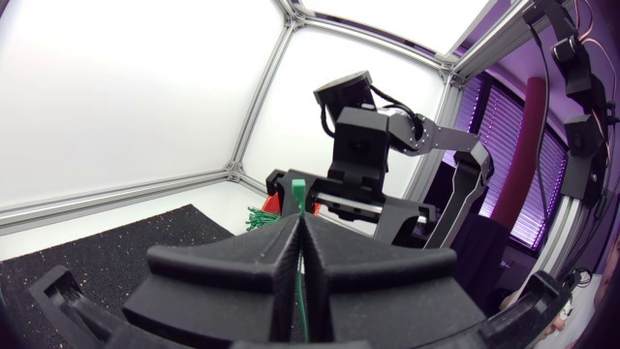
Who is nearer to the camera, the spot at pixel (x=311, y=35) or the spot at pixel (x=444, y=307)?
spot at pixel (x=444, y=307)
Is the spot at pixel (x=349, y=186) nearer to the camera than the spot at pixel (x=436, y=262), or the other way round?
spot at pixel (x=436, y=262)
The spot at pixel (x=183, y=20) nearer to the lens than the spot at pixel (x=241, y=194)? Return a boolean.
true
